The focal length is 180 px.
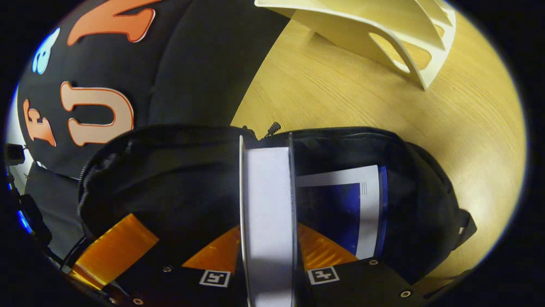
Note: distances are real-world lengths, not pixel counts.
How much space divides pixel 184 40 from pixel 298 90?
0.34 m

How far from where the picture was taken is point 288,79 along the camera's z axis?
40.6cm

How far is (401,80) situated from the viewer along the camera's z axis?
181mm

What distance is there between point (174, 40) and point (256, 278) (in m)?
0.55

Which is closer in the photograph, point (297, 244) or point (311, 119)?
point (297, 244)

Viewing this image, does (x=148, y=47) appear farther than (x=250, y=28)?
No

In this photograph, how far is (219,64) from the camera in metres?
0.45

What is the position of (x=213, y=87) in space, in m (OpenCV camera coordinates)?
(-0.188, -0.244, 0.514)

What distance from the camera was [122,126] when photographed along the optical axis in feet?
1.40

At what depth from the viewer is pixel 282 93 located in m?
0.42

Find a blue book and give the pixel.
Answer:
[349,208]

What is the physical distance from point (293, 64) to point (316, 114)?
184 millimetres

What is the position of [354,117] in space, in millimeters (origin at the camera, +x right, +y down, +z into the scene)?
(131, -63, 255)

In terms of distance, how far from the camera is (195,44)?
359mm

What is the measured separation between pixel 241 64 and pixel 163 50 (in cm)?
24.8

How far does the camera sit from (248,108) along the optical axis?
579mm

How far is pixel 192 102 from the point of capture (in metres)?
0.52

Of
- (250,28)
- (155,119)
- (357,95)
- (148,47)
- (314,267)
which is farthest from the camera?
(155,119)
